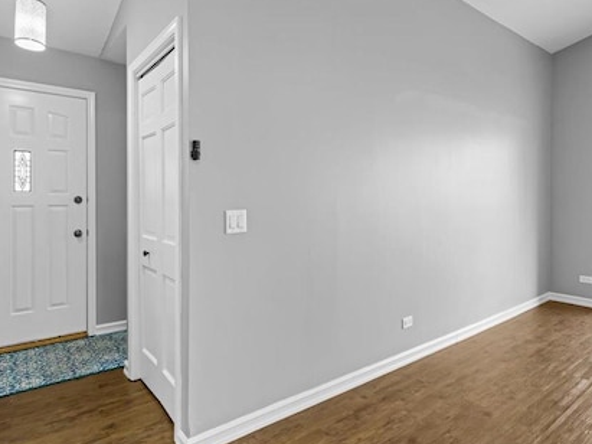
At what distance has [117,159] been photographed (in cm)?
373

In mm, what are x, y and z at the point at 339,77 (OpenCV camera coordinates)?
(283, -960, 2561)

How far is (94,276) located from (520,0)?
15.6ft

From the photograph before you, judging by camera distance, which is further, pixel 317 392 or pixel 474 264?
pixel 474 264

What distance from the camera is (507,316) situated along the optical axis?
4.27 m

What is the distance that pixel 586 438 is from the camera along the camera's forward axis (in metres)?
2.20

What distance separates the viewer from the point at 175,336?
222 centimetres

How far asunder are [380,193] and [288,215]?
2.85ft

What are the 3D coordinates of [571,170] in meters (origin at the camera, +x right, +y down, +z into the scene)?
(3.36, -0.64, 4.88)

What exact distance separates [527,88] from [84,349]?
17.3 ft

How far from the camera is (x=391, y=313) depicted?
2994mm

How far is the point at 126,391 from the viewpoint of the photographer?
2668mm

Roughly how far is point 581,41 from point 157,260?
5.39 meters

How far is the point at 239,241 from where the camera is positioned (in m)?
2.15

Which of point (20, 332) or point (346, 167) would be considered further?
point (20, 332)

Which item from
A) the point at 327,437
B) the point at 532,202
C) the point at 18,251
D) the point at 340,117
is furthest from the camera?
the point at 532,202

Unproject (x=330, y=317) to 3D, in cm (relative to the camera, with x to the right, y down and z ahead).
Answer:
(22, 61, 259)

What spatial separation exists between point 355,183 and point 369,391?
1.39 meters

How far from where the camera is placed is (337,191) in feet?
8.52

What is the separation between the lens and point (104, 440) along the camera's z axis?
212 cm

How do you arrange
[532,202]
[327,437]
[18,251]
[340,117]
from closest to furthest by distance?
1. [327,437]
2. [340,117]
3. [18,251]
4. [532,202]

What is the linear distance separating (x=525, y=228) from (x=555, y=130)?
1446mm

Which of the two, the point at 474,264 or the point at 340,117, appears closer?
the point at 340,117
